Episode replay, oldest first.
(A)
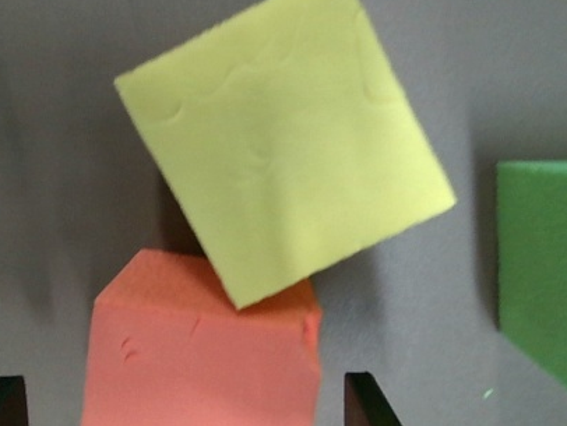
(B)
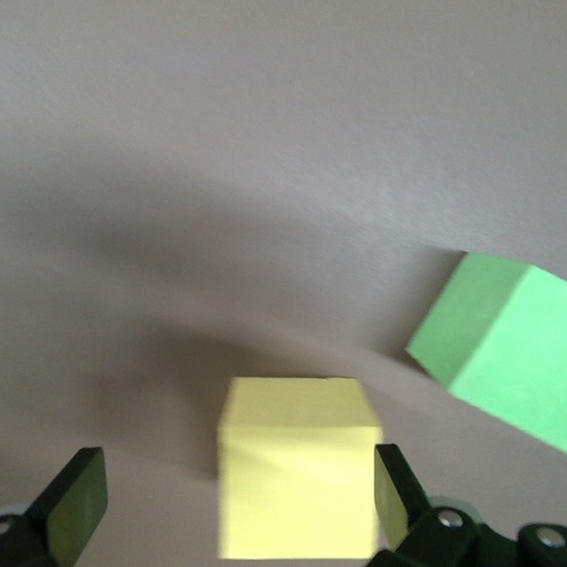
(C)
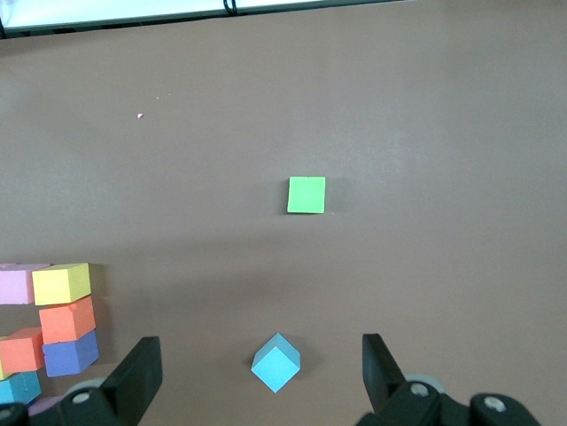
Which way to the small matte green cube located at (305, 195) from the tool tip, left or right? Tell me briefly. I'd say right.
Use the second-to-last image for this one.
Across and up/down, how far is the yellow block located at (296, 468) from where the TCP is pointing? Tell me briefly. 22 mm right and 17 mm down should do it.
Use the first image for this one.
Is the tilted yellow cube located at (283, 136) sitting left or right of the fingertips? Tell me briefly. Right, judging by the image.
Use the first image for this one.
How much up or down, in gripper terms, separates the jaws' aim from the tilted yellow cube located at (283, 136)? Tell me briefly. A correction of 76 mm up.
